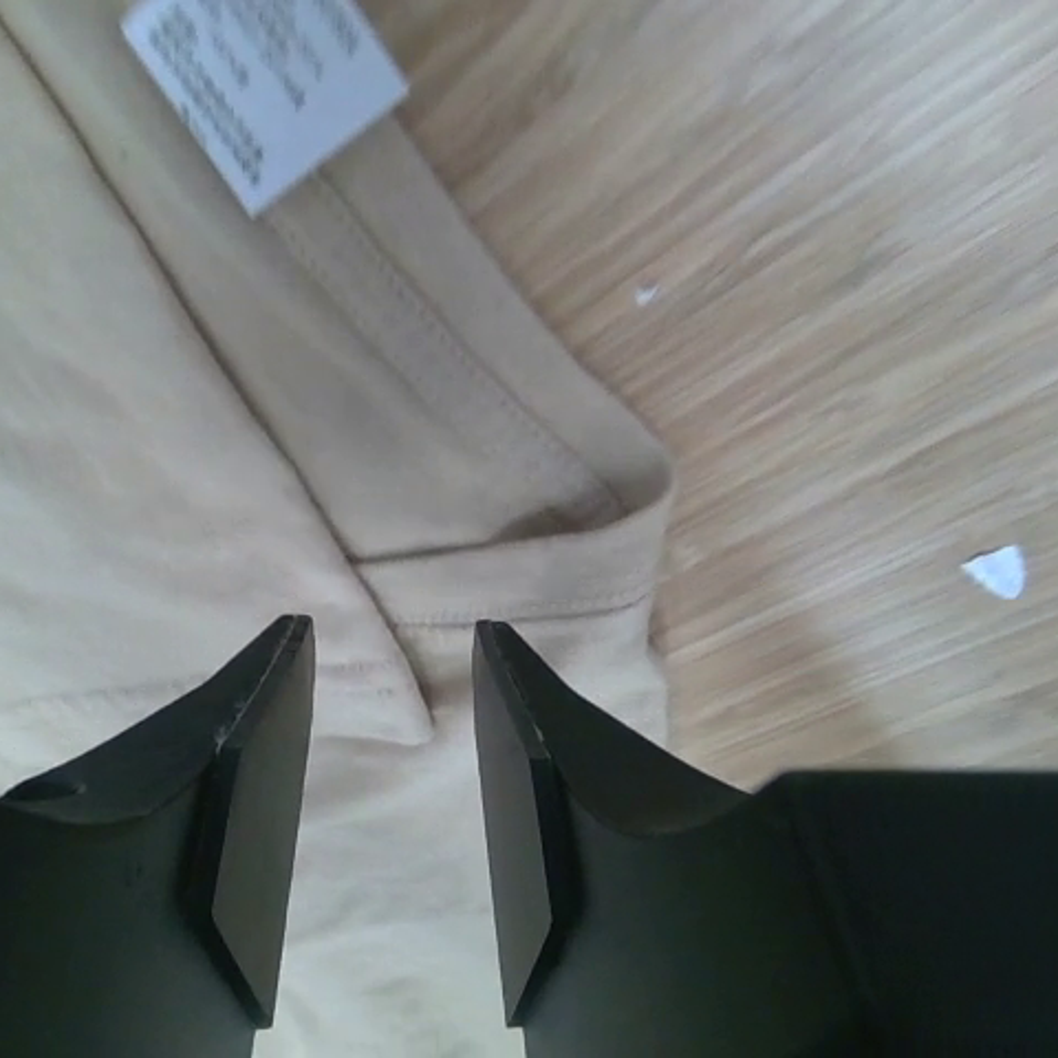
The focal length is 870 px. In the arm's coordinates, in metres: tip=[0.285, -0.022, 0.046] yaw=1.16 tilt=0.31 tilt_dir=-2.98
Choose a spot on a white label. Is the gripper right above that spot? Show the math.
White label: at (272, 82)
Spot straight below the gripper: (418, 523)
Error right in the picture ≈ -0.023 m
Error up in the picture ≈ 0.082 m
Picture right, in the arm's axes = (cos(yaw), sin(yaw)) = (cos(1.16), sin(1.16)) = (0.399, 0.917)
Picture up, in the arm's axes = (-sin(yaw), cos(yaw)) = (-0.917, 0.399)
Move = error right × picture right + error up × picture up = -0.023 × (0.399, 0.917) + 0.082 × (-0.917, 0.399) = (-0.084, 0.012) m
Goal = tip + move = (0.285, -0.022) + (-0.084, 0.012) = (0.201, -0.010) m
Distance to move = √((-0.084)² + 0.012²) = 0.085 m
Lined up (within 0.02 m)? 0.085 ≥ 0.02, so no
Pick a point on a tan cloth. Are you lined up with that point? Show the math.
Tan cloth: at (51, 419)
Spot straight below the gripper: (418, 523)
Error right in the picture ≈ -0.075 m
Error up in the picture ≈ 0.019 m
Picture right, in the arm's axes = (cos(yaw), sin(yaw)) = (cos(1.16), sin(1.16)) = (0.399, 0.917)
Picture up, in the arm's axes = (-sin(yaw), cos(yaw)) = (-0.917, 0.399)
Move = error right × picture right + error up × picture up = -0.075 × (0.399, 0.917) + 0.019 × (-0.917, 0.399) = (-0.047, -0.061) m
Goal = tip + move = (0.285, -0.022) + (-0.047, -0.061) = (0.238, -0.083) m
Distance to move = √((-0.047)² + (-0.061)²) = 0.077 m
Lined up (within 0.02 m)? 0.077 ≥ 0.02, so no
